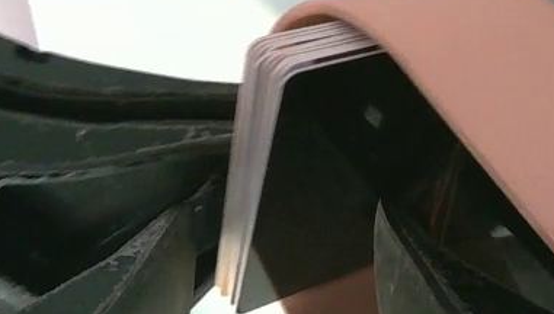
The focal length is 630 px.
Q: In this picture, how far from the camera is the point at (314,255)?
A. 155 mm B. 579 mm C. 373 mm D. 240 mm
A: A
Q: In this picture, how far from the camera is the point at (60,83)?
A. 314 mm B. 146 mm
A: B
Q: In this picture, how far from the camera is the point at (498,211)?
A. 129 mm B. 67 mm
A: A
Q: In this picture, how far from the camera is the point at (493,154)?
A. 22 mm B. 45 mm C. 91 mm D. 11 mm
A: C
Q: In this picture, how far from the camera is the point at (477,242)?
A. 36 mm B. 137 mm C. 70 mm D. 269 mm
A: B
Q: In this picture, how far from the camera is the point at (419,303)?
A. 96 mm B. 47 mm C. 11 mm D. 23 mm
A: A
